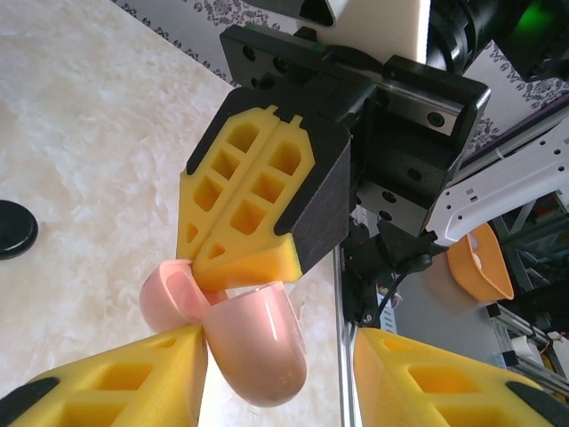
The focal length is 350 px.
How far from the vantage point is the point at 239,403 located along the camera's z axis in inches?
13.21

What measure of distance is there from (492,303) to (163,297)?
93.6 centimetres

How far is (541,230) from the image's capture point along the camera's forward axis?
323.4 cm

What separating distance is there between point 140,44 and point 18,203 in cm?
31.4

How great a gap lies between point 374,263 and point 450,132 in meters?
0.424

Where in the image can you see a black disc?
(11, 229)

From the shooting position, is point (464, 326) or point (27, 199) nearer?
point (27, 199)

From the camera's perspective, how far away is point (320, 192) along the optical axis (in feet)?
0.357

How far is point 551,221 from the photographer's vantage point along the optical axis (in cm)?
318.7

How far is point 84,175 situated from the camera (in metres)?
0.349

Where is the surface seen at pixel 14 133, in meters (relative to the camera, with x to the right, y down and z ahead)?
(-0.249, -0.078, 0.326)

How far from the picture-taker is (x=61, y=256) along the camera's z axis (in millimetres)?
300

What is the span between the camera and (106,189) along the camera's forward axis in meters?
0.358

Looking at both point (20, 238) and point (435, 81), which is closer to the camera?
point (435, 81)

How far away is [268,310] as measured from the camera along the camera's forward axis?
0.088 meters

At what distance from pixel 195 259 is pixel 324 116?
0.209ft

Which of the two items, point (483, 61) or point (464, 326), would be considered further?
point (464, 326)

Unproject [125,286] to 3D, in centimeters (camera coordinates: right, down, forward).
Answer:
(-14.1, 6.5, 32.2)
